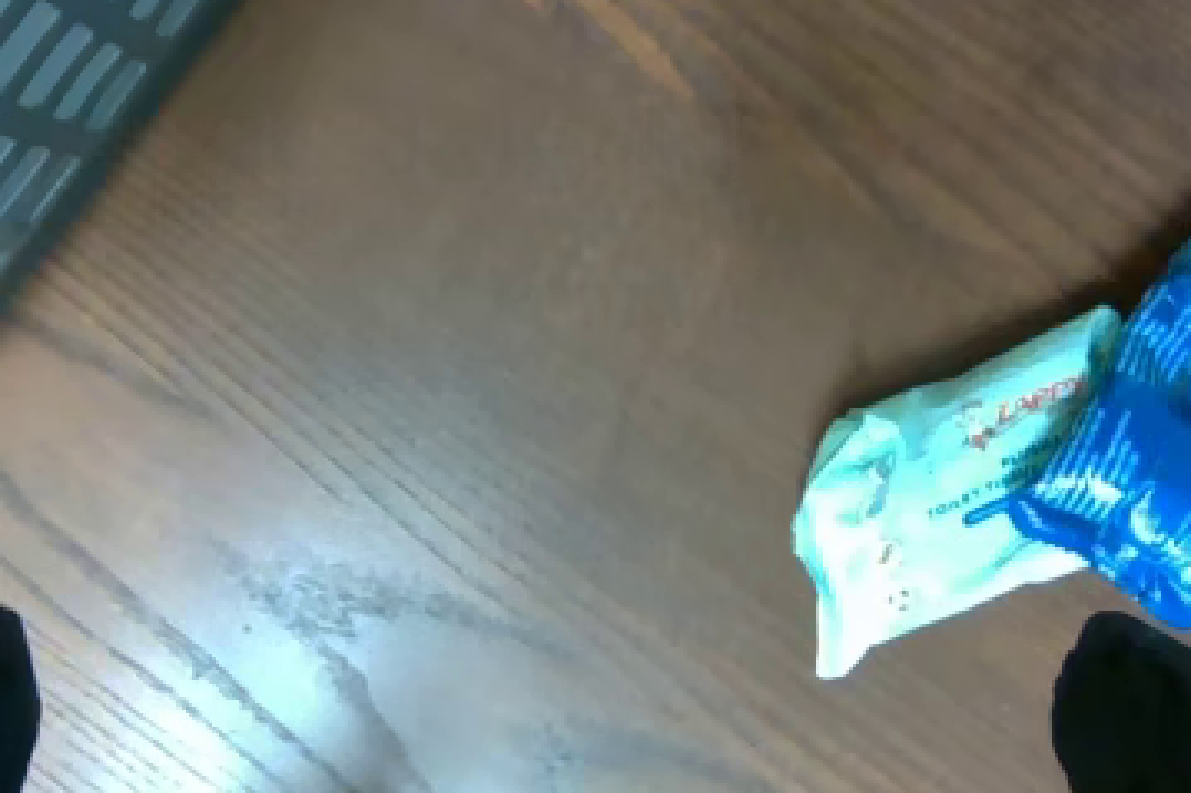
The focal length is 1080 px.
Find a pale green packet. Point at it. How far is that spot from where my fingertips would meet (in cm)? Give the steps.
Where the fingertips would meet: pixel (527, 672), depth ≈ 9.5 cm
Pale green packet: pixel (910, 542), depth ≈ 32.6 cm
Forward = object depth − fingertip depth = 32.6 − 9.5 = 23.1 cm
Right of the fingertips ≈ 11.4 cm
Down from the fingertips ≈ 4.2 cm
Straight-line distance = √(forward² + right² + down²) = √(23.1² + 11.4² + 4.2²) = 26.1 cm
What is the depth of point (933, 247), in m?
0.36
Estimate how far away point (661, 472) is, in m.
0.37
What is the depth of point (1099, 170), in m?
0.36
